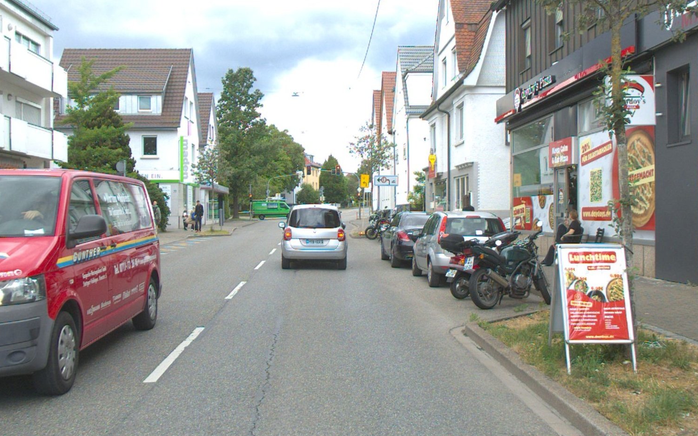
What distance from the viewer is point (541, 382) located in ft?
21.6

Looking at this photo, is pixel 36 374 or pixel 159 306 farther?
pixel 159 306

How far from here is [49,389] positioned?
6546 millimetres

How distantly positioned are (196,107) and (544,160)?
39838mm

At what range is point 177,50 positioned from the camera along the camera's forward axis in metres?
56.3

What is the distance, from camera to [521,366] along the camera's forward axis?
23.6ft

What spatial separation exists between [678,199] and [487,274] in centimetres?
450

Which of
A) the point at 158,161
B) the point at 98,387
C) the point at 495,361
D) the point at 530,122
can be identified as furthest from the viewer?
the point at 158,161

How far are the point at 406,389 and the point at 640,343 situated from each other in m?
2.35

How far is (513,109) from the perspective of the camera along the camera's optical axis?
22938mm

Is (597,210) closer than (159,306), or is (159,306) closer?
(159,306)

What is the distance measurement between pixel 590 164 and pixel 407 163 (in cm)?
3406

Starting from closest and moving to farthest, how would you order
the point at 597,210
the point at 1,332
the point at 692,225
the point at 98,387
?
the point at 1,332
the point at 98,387
the point at 692,225
the point at 597,210

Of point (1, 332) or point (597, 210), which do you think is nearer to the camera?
point (1, 332)

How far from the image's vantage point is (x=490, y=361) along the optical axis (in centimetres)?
776

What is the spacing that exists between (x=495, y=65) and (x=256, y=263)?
14796 millimetres

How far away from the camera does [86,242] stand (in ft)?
22.8

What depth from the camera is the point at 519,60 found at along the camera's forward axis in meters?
23.6

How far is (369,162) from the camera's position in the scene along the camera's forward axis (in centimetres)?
4009

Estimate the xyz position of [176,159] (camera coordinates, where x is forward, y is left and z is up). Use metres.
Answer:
(51.75, 11.86, 3.84)

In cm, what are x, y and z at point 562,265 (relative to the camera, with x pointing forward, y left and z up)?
(715, -201, -42)

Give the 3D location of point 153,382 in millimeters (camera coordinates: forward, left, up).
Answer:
(6740, 1748, -1405)

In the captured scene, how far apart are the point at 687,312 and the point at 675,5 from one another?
4651mm
